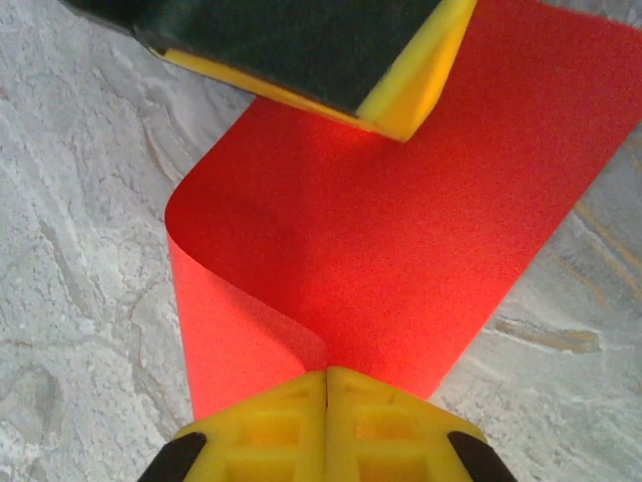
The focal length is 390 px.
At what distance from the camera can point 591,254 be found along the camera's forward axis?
0.099 metres

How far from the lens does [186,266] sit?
0.435ft

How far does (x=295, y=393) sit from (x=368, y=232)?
0.052m

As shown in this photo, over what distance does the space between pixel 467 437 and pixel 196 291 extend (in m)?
0.097

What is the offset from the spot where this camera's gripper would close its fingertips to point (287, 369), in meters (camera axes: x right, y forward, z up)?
(-0.012, 0.027, -0.004)

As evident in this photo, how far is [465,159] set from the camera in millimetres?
108

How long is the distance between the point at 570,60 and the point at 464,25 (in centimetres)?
4.6

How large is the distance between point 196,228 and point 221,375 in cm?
4.9

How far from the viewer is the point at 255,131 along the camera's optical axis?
0.129 meters

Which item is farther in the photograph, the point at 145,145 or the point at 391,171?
the point at 145,145

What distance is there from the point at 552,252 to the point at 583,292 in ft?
0.040

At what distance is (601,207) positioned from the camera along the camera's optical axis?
0.323 ft

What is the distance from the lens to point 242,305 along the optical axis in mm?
126

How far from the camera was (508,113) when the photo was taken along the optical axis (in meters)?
0.105

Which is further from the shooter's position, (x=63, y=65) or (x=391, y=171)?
(x=63, y=65)

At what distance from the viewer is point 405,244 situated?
11.1 centimetres

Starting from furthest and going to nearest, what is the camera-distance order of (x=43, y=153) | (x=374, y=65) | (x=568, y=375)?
1. (x=43, y=153)
2. (x=568, y=375)
3. (x=374, y=65)

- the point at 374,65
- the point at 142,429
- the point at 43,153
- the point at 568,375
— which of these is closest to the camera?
the point at 374,65

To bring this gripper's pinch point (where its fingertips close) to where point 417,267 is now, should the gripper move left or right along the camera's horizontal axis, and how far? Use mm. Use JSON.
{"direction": "right", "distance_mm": 26}

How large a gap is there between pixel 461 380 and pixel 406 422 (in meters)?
0.043

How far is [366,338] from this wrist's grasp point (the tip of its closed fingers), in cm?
2.4

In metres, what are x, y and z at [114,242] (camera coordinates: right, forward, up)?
(-0.077, 0.144, 0.000)

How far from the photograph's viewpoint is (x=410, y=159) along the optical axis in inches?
4.43

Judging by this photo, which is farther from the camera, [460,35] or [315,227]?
[315,227]

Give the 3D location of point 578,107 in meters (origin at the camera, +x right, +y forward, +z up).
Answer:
(0.066, 0.100, 0.035)

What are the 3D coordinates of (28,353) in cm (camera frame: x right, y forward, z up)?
(-11.6, 15.3, -4.4)

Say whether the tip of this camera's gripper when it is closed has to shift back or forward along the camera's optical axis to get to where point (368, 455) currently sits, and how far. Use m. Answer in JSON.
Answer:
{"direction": "back", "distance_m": 0.035}
